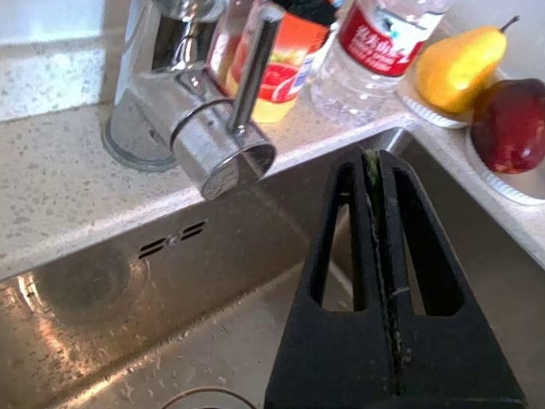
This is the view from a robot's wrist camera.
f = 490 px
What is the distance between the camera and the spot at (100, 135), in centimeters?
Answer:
approximately 31.3 cm
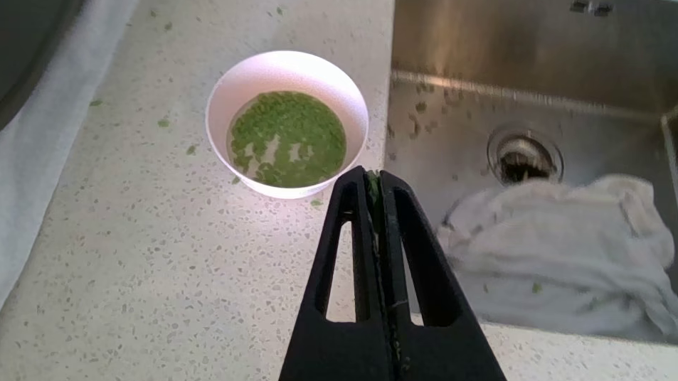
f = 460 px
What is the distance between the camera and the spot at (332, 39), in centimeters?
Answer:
approximately 43.5 cm
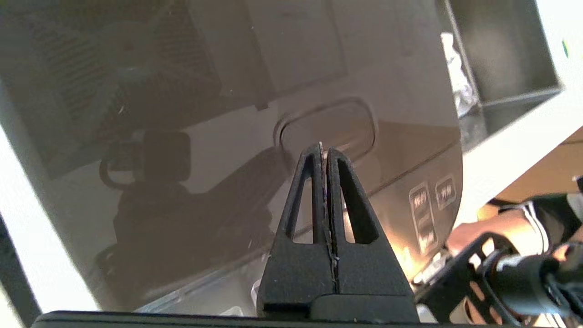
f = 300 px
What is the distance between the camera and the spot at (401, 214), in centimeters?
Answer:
approximately 18.1 cm
